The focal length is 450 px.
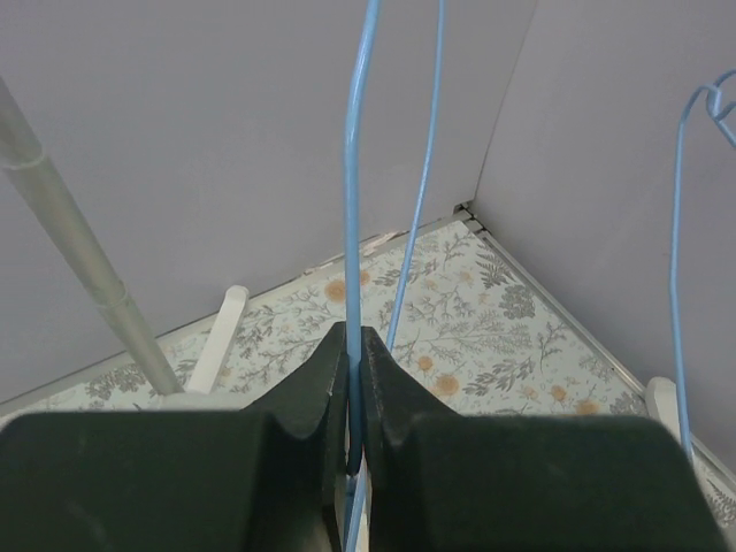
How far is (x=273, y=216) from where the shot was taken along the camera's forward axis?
585 mm

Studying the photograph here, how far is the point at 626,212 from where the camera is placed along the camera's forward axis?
55.1 cm

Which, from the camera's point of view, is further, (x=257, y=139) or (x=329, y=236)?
(x=329, y=236)

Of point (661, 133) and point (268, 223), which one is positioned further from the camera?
point (268, 223)

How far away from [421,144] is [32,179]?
50.2 centimetres

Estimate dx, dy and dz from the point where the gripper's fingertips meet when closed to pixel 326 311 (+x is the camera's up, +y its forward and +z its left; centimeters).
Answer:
(-2.5, 48.7, 4.5)

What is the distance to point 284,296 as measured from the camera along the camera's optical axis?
650 millimetres

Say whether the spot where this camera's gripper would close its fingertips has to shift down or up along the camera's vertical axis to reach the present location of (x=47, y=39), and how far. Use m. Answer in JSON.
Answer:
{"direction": "up", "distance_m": 0.201}

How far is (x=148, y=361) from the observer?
395 millimetres

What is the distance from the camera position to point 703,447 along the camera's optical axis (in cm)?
3.2

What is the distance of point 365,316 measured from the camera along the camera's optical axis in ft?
2.08

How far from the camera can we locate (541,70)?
584 mm

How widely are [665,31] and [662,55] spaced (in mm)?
22

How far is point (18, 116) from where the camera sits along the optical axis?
214mm

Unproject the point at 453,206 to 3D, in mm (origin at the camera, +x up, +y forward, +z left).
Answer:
(129, 788, -165)

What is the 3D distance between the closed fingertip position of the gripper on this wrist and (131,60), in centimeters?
36.0

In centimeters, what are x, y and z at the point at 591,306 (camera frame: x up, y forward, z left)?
(-3.8, 65.1, -33.8)

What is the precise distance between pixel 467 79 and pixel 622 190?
24.1cm

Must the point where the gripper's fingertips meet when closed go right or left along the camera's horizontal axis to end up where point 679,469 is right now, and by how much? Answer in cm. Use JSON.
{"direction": "right", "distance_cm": 2.4}

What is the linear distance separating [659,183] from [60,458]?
605 millimetres

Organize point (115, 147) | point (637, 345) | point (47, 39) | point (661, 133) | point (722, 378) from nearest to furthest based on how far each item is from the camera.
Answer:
1. point (47, 39)
2. point (115, 147)
3. point (661, 133)
4. point (722, 378)
5. point (637, 345)

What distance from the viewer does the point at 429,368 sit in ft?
1.93

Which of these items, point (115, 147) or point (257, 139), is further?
point (257, 139)

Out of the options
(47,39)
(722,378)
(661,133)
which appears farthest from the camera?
(722,378)

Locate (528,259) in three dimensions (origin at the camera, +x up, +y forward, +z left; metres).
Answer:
(0.034, 0.731, -0.275)

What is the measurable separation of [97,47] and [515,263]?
23.77 inches

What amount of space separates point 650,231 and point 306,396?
0.58 metres
